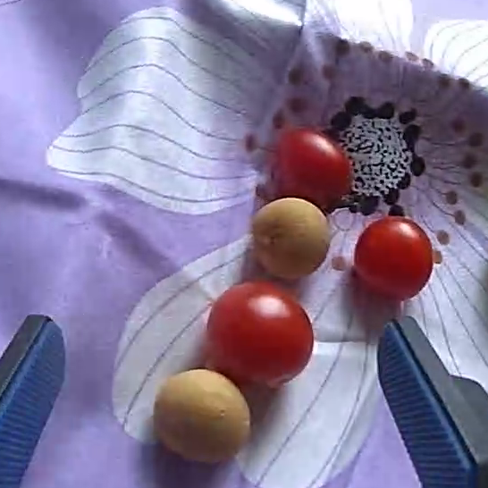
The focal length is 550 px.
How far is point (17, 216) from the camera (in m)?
0.152
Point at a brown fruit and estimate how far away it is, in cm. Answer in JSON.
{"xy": [202, 415], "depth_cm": 13.5}
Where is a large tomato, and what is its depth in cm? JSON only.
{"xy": [260, 332], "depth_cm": 14.8}
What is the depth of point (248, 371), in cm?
14.7
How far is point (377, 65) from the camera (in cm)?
21.2
